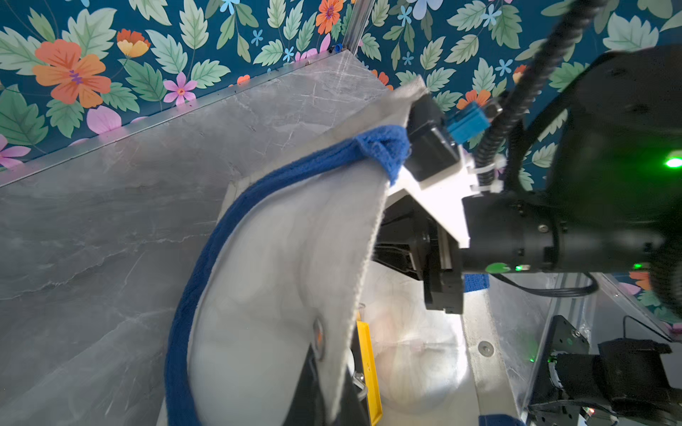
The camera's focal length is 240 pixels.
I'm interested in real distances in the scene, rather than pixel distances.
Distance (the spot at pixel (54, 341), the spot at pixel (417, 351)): 15.4 inches.
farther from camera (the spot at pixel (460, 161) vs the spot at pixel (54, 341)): The spot at pixel (54, 341).
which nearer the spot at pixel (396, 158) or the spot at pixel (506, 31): The spot at pixel (396, 158).
